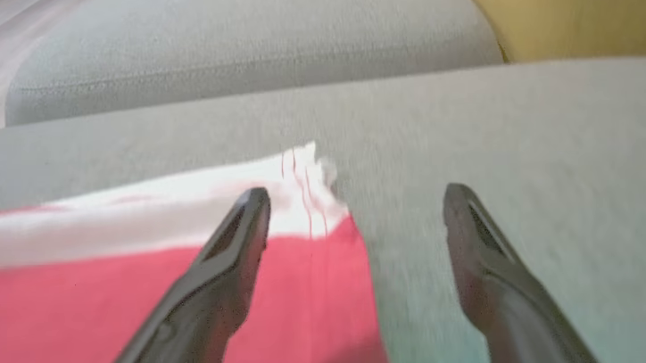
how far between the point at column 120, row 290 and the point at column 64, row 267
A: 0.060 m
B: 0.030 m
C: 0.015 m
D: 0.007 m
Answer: B
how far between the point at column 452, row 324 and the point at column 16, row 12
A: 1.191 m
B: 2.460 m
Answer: B
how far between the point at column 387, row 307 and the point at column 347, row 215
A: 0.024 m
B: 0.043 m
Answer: B
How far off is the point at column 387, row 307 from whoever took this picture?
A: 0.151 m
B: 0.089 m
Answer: A
